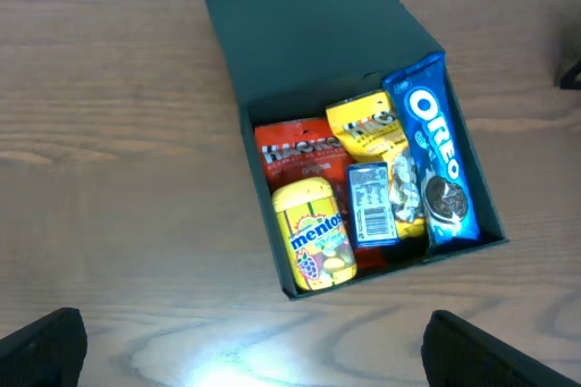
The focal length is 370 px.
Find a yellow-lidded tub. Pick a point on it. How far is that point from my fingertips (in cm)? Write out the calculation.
Where the fingertips would meet: pixel (247, 329), depth ≈ 9.5 cm
Yellow-lidded tub: pixel (320, 254), depth ≈ 30.5 cm
Forward = object depth − fingertip depth = 30.5 − 9.5 = 21.0 cm
Right of the fingertips ≈ 5.8 cm
Down from the fingertips ≈ 1.3 cm
Total distance = √(forward² + right² + down²) = √(21.0² + 5.8² + 1.3²) = 21.8 cm
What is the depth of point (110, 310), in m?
0.38
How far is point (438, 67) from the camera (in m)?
0.34
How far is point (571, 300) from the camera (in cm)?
38.9
